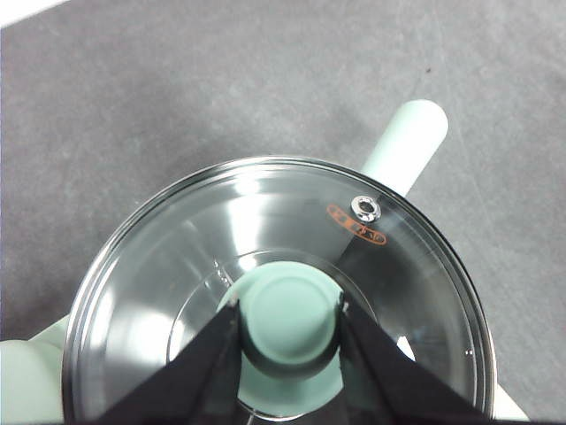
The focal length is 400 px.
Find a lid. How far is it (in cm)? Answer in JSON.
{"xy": [315, 223], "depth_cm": 18.3}
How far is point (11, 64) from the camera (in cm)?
37.7
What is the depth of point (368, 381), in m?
0.085
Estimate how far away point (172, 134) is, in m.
0.356
